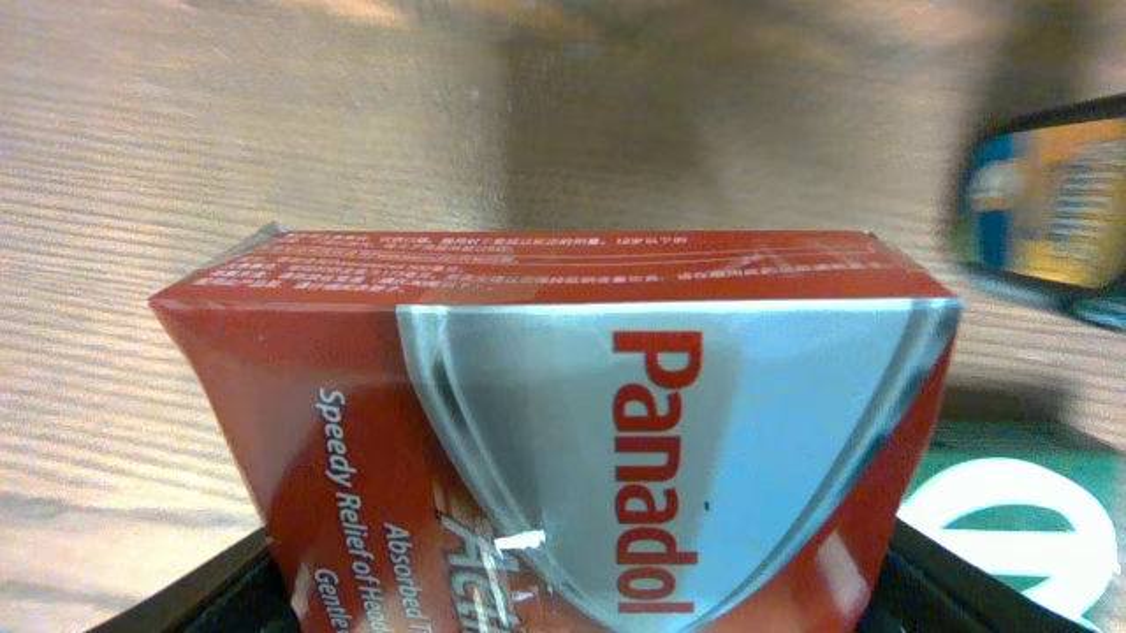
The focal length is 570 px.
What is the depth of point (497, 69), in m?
0.18
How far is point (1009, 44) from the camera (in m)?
0.17
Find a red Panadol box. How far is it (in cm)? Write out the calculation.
Pixel: (576, 431)
Endpoints: (223, 430), (929, 433)
Apparent size = √((929 - 223)² + (433 - 430)²) = 706 px
Real size ≈ 7.4 cm
Depth = focal length · real size / apparent size = 570 · 7.4 / 706 = 6.0 cm
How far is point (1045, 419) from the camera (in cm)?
18.5
